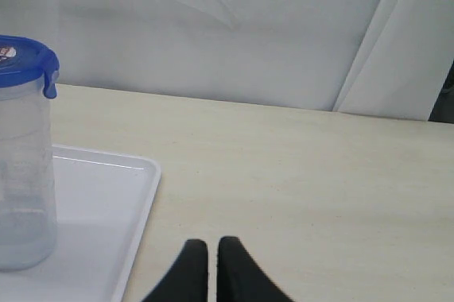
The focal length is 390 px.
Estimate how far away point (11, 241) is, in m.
0.337
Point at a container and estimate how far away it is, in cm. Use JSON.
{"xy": [1, 77], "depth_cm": 24.3}
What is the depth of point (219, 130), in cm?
61.8
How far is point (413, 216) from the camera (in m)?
0.487
